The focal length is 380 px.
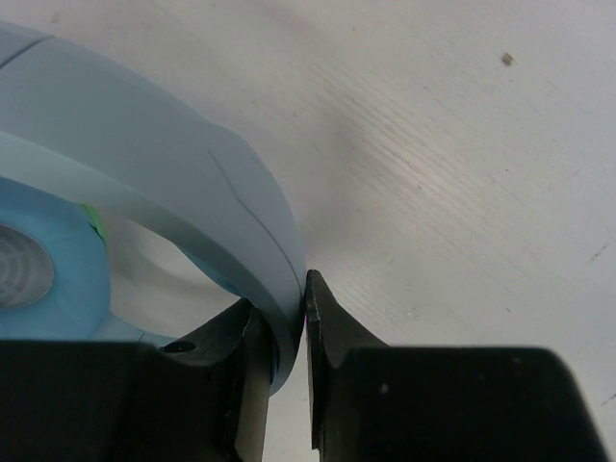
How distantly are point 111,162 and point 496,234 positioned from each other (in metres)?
0.217

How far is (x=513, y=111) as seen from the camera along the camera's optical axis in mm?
207

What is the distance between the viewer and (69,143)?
65 millimetres

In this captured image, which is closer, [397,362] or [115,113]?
[397,362]

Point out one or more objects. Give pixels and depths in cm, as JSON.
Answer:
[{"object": "headphones", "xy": [173, 183], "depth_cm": 7.6}]

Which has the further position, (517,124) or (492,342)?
(492,342)

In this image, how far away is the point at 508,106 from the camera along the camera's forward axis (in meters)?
0.206

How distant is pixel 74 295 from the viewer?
0.172 metres

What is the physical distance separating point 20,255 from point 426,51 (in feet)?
0.730

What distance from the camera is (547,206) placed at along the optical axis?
0.219m

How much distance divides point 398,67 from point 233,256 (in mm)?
170

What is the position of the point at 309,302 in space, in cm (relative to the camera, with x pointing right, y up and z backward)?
(0.0, -1.9, -11.1)

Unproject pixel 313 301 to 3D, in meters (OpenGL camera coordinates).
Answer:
(0.001, -0.019, -0.111)

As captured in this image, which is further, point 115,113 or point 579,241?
point 579,241

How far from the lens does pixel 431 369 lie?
0.033 m

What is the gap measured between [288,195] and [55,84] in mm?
160

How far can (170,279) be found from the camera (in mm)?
249

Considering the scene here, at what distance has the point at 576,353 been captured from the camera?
9.51 inches
